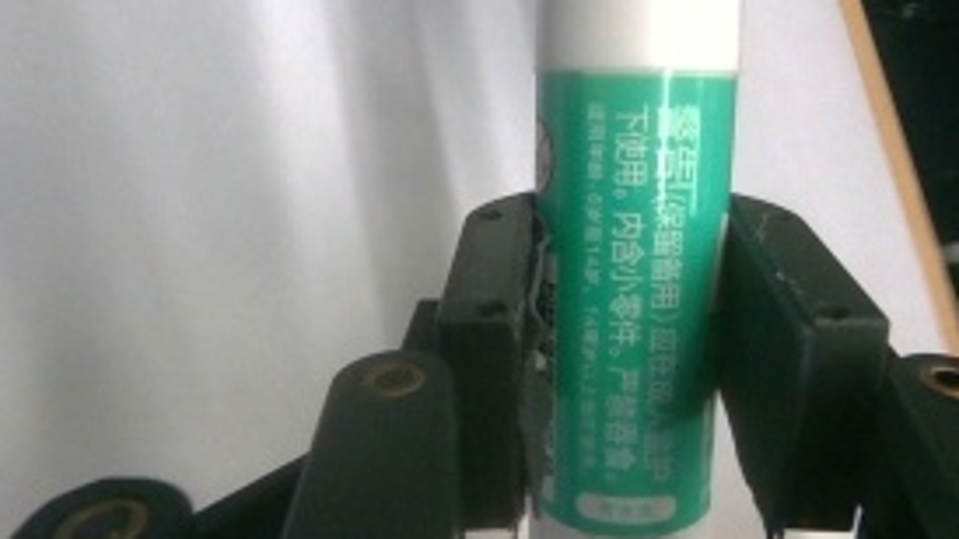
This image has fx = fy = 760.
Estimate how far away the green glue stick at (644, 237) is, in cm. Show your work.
Real span: about 2.0 cm
Opposite edges: (550, 236), (718, 238)
Apparent span = sqrt((718 - 550)^2 + (238 - 236)^2) = 168 px
Depth = focal length * real span / apparent span = 760 * 2.0 / 168 = 9.0 cm
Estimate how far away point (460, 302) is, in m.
0.076
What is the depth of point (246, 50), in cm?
17.7
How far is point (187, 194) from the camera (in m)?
0.159
